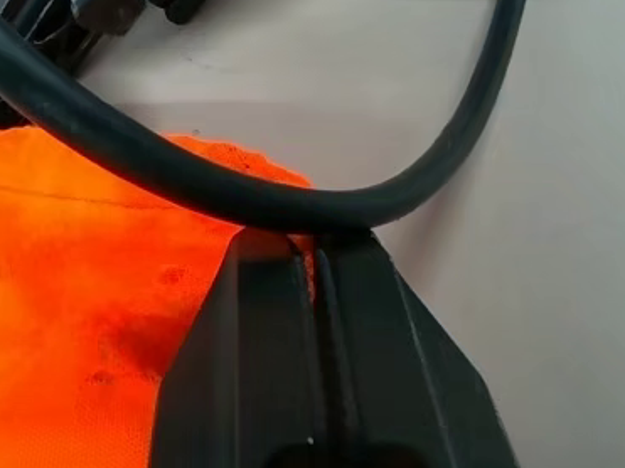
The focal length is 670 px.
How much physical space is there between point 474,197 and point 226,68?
75 millimetres

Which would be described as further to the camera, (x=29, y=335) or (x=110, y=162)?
(x=29, y=335)

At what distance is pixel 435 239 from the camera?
0.123 meters

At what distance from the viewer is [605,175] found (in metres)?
0.119

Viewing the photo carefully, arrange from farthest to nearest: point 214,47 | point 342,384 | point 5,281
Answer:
point 214,47
point 5,281
point 342,384

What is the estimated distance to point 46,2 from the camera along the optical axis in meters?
0.168

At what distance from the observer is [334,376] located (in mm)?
66

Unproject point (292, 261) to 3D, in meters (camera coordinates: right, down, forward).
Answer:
(-0.003, 0.003, 0.080)

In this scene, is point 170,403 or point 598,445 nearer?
point 170,403

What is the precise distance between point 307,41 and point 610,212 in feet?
0.261

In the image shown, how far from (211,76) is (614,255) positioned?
101 millimetres

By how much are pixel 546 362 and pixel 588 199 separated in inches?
1.16

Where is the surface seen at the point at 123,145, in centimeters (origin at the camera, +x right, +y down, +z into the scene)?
(-2.2, -1.0, 7.5)

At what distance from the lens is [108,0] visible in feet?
0.461

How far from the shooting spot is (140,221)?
0.413ft

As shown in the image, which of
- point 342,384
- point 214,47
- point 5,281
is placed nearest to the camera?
point 342,384

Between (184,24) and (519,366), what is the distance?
5.01 inches

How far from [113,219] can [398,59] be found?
70 millimetres

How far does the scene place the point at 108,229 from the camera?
12.7cm

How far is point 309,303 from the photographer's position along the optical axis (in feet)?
0.245

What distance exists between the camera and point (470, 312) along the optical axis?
115 millimetres

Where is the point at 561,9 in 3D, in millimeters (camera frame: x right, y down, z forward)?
(50, -45, 137)

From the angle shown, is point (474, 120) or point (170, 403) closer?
point (170, 403)
